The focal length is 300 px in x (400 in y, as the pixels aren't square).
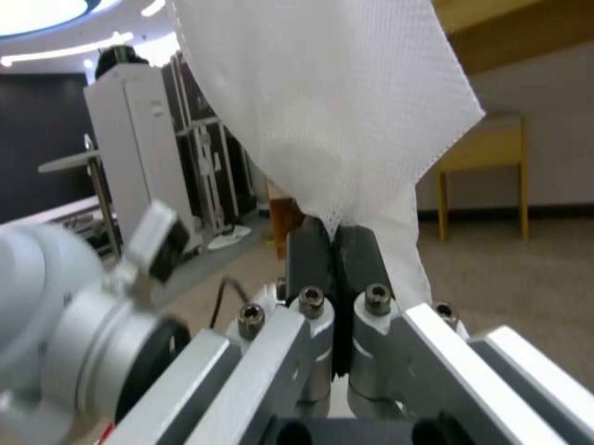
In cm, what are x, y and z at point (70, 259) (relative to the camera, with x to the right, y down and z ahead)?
(-17.5, 1.9, 22.9)

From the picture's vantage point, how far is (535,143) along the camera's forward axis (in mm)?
1410

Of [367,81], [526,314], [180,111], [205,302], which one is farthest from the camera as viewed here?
[180,111]

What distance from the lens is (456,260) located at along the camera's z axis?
1.288 meters

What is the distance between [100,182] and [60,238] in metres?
2.875

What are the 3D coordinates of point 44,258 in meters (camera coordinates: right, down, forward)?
(-0.187, 0.018, 0.220)

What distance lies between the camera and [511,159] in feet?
4.173

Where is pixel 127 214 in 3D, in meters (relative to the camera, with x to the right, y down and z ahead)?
(-1.180, -0.062, 2.074)

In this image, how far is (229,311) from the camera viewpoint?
1.474 meters

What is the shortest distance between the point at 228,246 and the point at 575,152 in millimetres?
1990

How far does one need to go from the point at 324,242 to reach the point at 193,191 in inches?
107.01

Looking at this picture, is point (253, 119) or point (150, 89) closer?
point (253, 119)

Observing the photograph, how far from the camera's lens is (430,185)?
1.706 meters

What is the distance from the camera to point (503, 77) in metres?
1.434

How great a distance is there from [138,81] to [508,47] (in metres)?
2.007

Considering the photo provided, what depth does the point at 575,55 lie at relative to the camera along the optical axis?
1280 mm

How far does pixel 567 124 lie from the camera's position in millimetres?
1334

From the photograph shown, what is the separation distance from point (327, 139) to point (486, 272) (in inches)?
50.34

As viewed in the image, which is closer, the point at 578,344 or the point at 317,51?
the point at 317,51

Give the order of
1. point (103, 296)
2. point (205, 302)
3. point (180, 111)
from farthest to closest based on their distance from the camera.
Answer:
point (180, 111), point (205, 302), point (103, 296)

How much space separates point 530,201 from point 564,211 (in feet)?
0.422

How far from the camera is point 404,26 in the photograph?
10.1cm

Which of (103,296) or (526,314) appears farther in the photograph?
(526,314)
